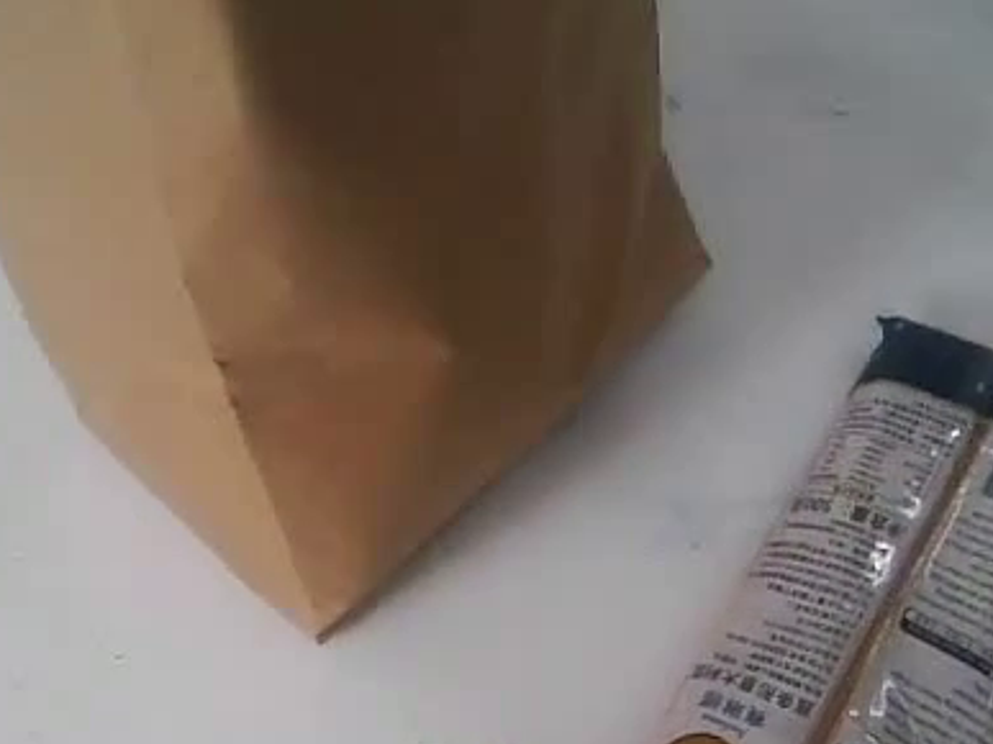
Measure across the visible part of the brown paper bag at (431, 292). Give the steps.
True size ≈ 22.9 cm
Opposite edges: (19, 292), (683, 292)
Size in pixels = 683 - 19 = 664 px
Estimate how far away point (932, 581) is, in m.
0.393
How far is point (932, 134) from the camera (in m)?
0.526
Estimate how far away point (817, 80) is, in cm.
55.1
